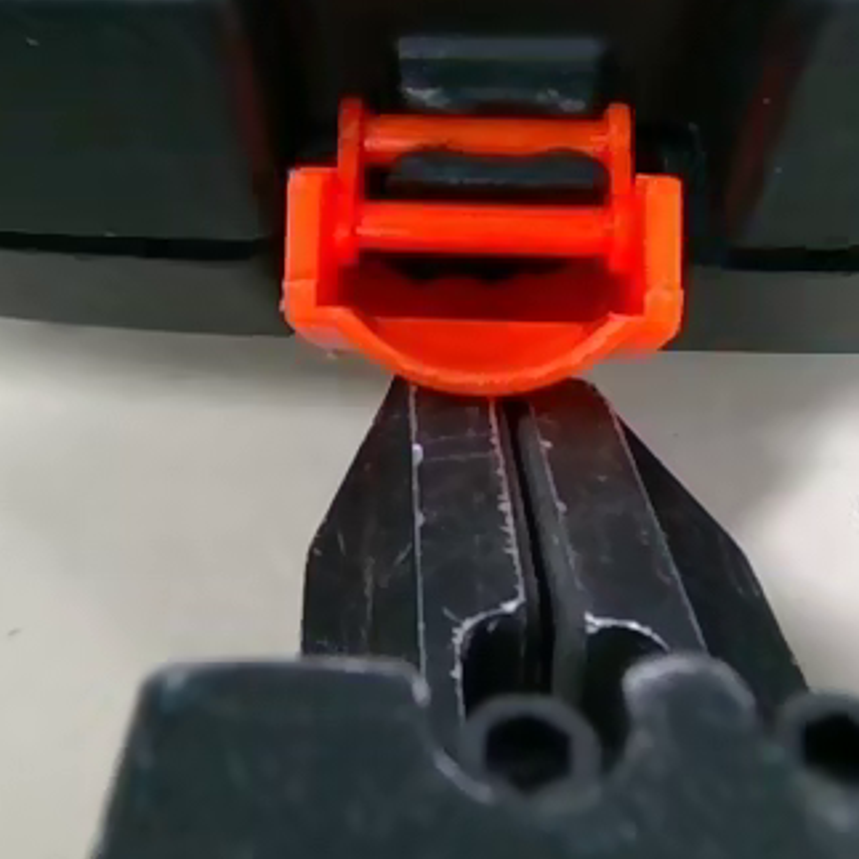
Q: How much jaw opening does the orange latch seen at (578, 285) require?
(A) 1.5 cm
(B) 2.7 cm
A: (B)
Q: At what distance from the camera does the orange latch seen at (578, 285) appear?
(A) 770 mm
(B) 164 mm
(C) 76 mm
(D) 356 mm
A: (C)
